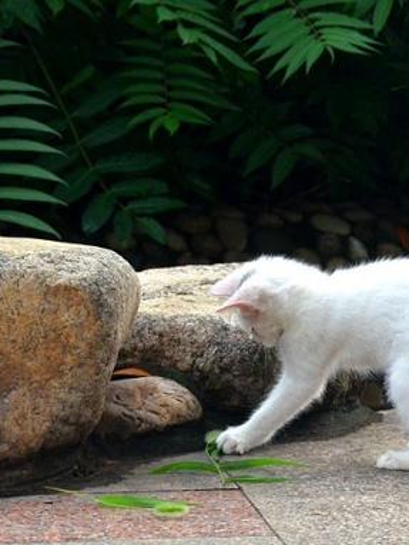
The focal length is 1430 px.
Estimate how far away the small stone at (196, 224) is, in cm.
731.2
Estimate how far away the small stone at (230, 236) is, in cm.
728.9
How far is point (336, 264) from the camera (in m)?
7.211
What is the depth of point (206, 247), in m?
7.262
